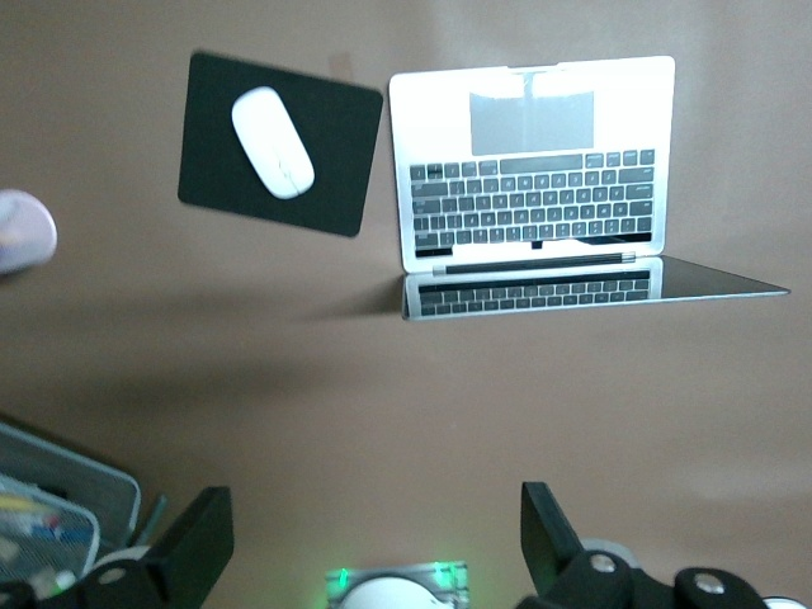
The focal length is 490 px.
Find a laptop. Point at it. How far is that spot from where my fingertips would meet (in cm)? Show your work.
Where the fingertips would meet: pixel (379, 495), depth ≈ 16.4 cm
Laptop: pixel (530, 170), depth ≈ 54.1 cm
Forward = object depth - fingertip depth = 54.1 - 16.4 = 37.7 cm
Right of the fingertips ≈ 14.4 cm
Down from the fingertips ≈ -21.6 cm
Straight-line distance = sqrt(forward^2 + right^2 + down^2) = sqrt(37.7^2 + 14.4^2 + (-21.6)^2) = 45.8 cm
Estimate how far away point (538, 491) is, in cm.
14.0
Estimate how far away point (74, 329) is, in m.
0.59
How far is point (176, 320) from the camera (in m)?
0.59
